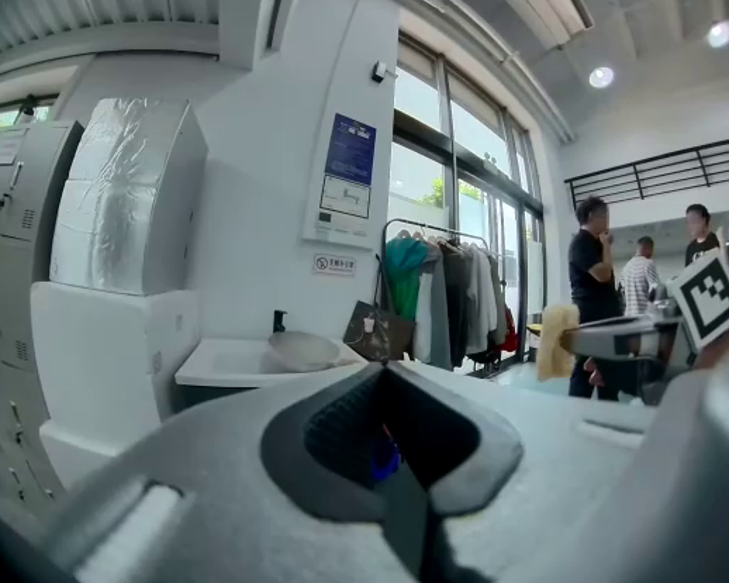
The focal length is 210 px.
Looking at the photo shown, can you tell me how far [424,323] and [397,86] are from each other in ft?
8.143

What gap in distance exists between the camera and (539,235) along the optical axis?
10.312 feet

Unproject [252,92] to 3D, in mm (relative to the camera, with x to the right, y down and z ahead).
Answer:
(-706, -1148, 874)

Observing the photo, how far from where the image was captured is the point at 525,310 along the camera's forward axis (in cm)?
269.2

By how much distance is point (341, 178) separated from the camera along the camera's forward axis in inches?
44.71

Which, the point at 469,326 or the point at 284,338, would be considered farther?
the point at 469,326

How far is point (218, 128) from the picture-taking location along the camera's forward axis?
0.840 metres

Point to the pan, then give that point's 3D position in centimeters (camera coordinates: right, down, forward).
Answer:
(303, 349), at (-29.2, 28.1, 100.5)

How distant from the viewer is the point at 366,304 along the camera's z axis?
4.066 feet

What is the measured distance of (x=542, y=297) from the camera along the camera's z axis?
3.188 metres

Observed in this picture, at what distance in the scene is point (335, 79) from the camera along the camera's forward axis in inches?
41.68

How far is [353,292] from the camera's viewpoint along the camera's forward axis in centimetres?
125.9

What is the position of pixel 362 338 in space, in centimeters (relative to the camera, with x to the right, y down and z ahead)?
(-1.3, 25.6, 115.5)

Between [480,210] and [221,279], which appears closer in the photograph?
[221,279]

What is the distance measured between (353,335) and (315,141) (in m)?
1.167

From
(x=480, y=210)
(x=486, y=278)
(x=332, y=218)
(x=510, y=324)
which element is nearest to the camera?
(x=332, y=218)

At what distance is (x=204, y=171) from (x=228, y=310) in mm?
713

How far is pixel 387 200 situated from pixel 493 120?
3395mm
